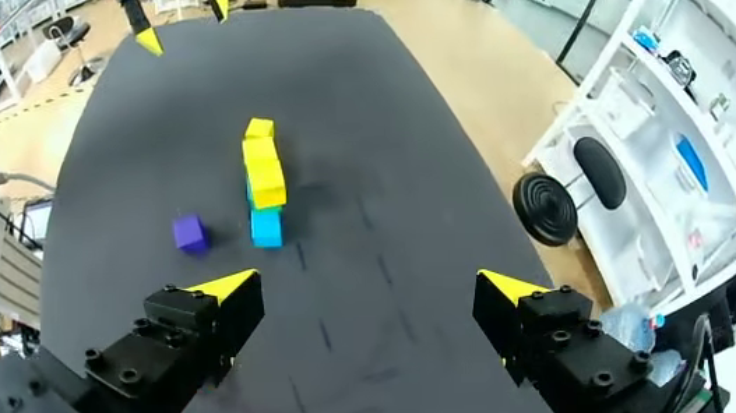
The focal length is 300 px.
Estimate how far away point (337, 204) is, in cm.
34.7
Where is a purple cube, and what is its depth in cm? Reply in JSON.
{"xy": [189, 230], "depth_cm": 25.2}
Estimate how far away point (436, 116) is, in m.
0.488
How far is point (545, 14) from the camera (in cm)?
298.1
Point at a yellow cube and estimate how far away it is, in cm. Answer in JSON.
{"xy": [266, 173], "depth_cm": 24.7}
